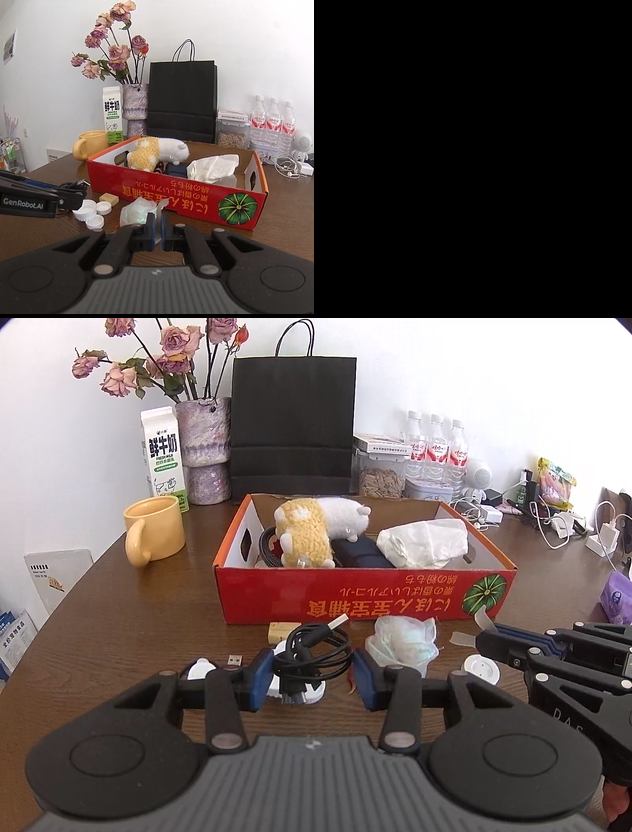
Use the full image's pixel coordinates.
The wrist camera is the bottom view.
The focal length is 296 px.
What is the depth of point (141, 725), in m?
0.06
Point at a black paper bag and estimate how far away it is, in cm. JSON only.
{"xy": [292, 425], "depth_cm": 53.5}
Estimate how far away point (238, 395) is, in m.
0.49
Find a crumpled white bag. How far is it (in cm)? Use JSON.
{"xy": [422, 544], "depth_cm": 32.6}
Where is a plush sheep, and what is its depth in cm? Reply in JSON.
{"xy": [316, 532], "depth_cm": 32.4}
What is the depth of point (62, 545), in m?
0.75
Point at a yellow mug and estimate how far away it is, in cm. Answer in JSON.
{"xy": [156, 530], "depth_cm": 38.4}
